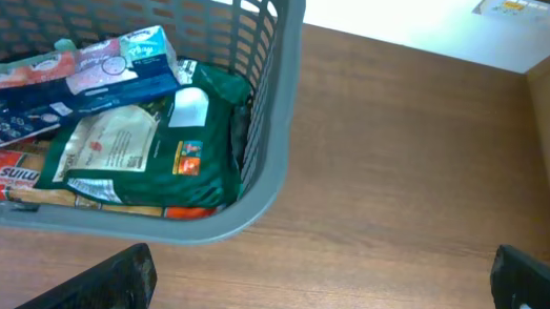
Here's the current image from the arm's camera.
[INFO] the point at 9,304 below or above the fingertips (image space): Below.
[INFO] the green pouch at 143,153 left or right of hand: Left.
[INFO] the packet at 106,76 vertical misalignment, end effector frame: Down by 0.027 m.
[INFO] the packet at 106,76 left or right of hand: Left.
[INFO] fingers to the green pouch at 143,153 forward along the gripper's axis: 0.278 m.
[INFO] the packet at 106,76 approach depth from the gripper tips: 0.313 m.
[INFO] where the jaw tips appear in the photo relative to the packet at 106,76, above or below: Below.
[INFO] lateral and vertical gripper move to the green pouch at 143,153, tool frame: Left by 0.212 m / down by 0.111 m.
